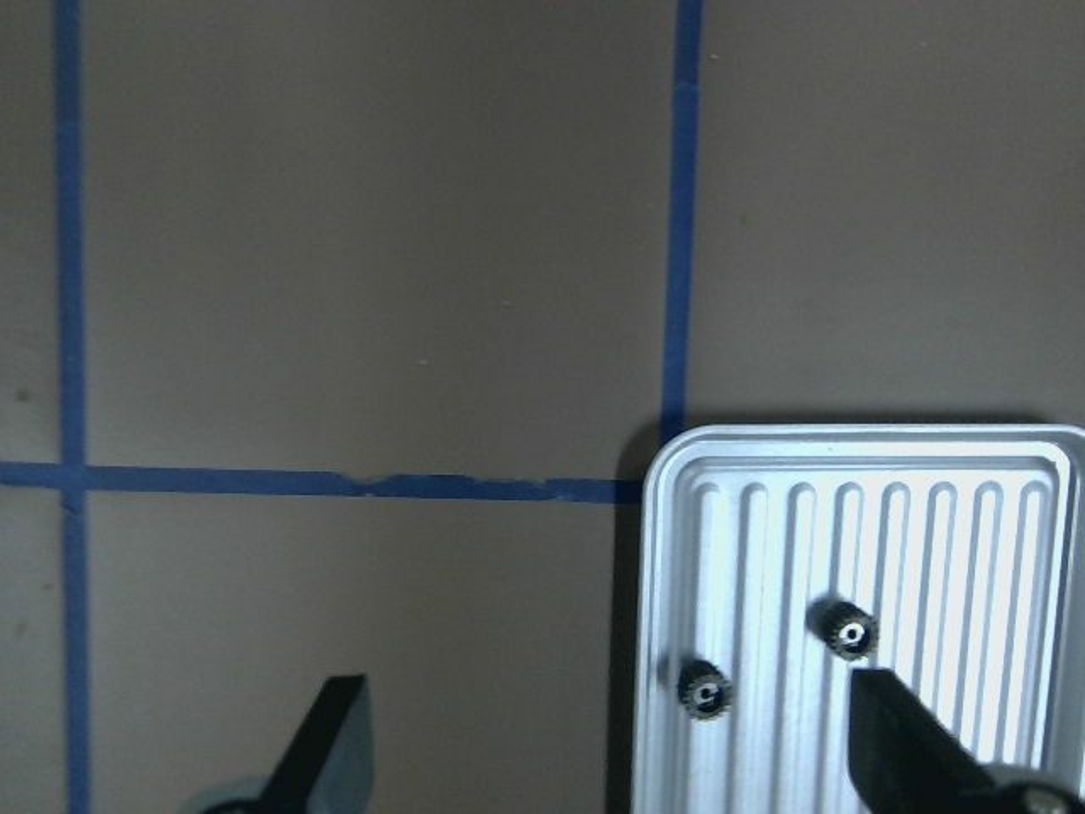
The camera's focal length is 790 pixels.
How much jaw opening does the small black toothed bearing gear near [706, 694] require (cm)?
2.3 centimeters.
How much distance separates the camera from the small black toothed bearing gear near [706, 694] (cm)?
33.0 centimeters.
